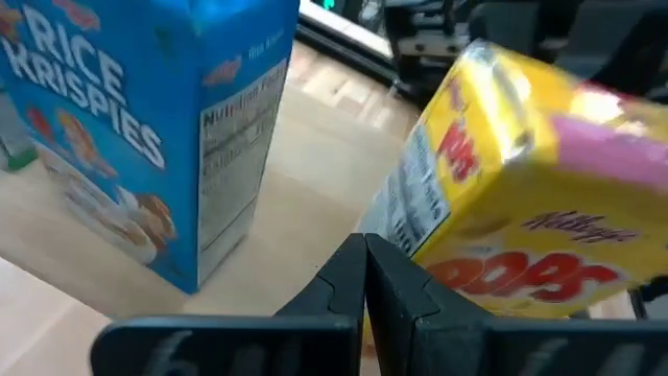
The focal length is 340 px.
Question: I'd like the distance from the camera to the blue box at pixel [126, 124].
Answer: ~8.9 centimeters

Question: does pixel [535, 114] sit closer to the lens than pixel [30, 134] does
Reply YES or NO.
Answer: YES

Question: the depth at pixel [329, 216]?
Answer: ~20.0 centimeters

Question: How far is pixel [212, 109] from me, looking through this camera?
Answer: ~7.7 centimeters

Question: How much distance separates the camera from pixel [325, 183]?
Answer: ~21.8 centimeters

